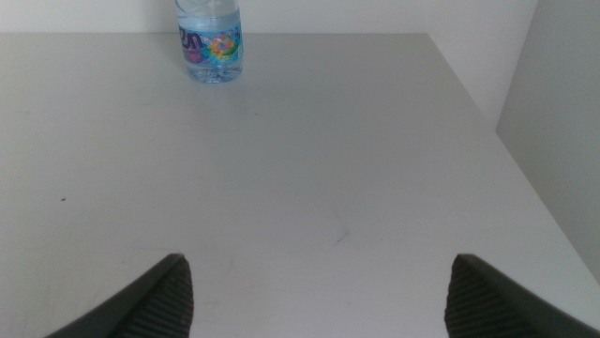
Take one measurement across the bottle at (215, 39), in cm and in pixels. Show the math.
Real span ≈ 6.4 cm
Endpoints: (182, 43), (241, 37)
Span in pixels = √((241 - 182)² + (43 - 37)²) = 59 px
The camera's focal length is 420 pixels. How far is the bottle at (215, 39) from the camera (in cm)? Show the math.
Depth = focal length · real span / span in pixels = 420 · 6.4 / 59 = 45.6 cm
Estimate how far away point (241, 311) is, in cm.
25.0
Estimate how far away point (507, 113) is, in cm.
66.1
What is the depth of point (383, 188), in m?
0.34
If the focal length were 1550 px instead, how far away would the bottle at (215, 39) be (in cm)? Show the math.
Depth = focal length · real span / span in pixels = 1550 · 6.4 / 59 = 168.1 cm
